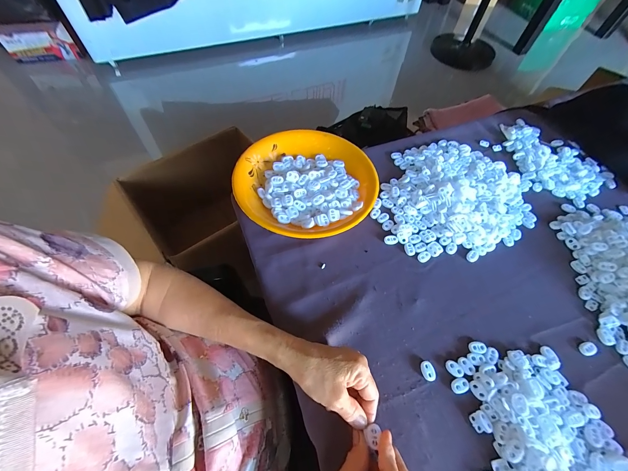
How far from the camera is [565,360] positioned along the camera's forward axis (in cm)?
35.6

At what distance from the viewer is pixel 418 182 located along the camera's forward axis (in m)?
0.505

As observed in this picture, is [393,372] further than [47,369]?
Yes

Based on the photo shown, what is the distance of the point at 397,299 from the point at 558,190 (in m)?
0.423

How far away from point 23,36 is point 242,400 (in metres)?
2.829

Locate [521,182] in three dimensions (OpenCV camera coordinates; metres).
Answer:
(0.412, -0.106, 0.530)

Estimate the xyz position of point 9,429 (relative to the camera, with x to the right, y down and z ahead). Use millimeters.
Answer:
(-142, 91, 125)

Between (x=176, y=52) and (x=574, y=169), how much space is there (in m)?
2.393

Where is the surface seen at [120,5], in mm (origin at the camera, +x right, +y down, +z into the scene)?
(-1255, -1491, 1726)

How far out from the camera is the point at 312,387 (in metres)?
0.268

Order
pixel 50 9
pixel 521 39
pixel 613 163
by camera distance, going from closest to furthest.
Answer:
pixel 613 163
pixel 50 9
pixel 521 39

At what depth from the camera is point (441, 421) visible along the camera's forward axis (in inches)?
12.37

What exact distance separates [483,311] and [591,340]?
0.149m

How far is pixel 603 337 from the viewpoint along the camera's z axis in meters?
0.376

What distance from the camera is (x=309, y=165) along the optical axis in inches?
20.01

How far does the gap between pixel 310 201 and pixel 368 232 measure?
0.111 meters

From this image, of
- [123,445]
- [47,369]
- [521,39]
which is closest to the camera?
[47,369]

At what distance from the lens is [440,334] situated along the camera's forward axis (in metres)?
0.366

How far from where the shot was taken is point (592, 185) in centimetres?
53.7

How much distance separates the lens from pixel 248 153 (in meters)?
0.485

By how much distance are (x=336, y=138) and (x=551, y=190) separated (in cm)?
43.5

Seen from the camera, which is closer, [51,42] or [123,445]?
[123,445]

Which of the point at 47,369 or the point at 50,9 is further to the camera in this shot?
the point at 50,9
